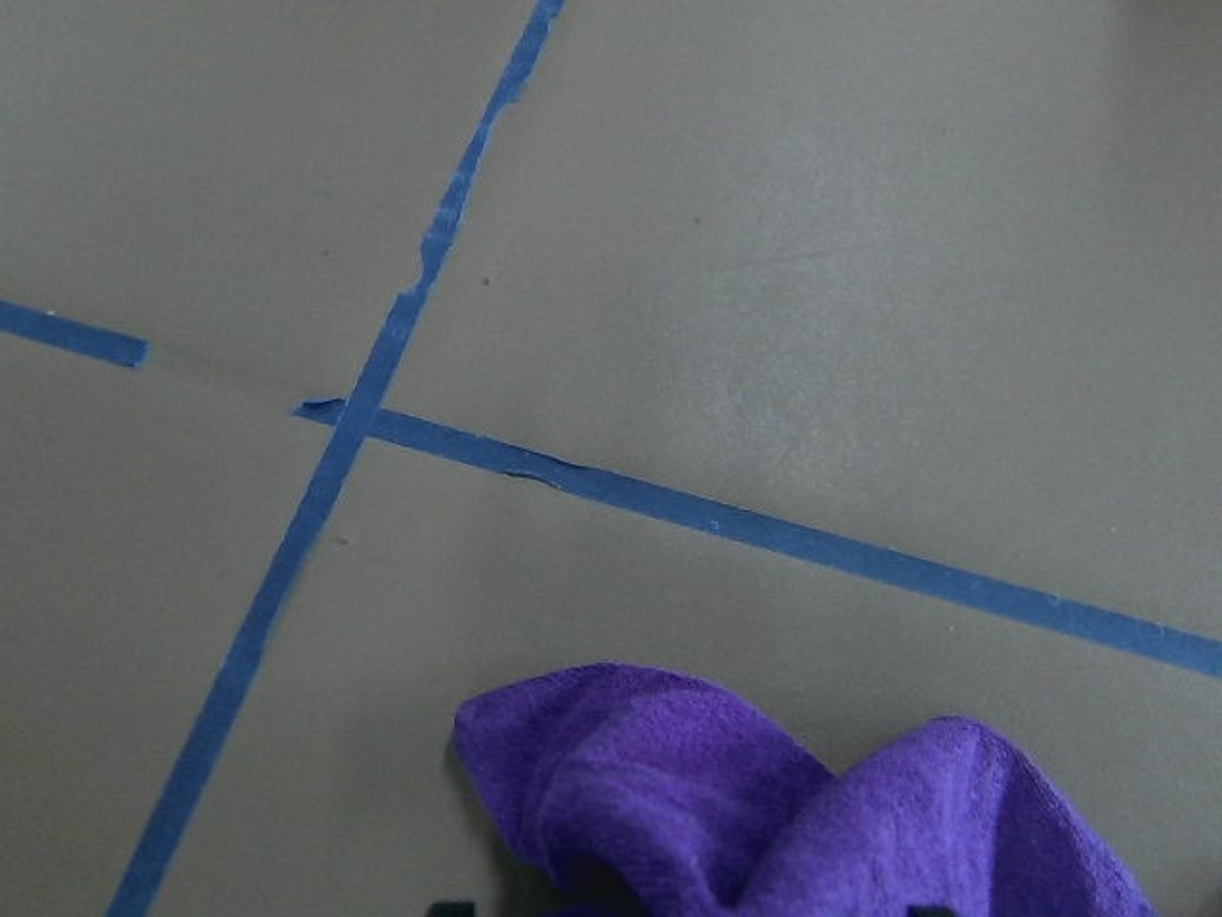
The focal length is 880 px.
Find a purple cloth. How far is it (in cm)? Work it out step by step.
Location: (638, 774)
Opposite edges: (478, 790), (1056, 790)
Apparent span = 1056 - 478 = 578 px
Actual span ≈ 14.5 cm
Distance from the camera = focal length × actual span / apparent span = 880 × 14.5 / 578 = 22.1 cm
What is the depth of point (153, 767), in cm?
23.0
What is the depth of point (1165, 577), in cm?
25.1
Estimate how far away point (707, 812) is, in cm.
20.1
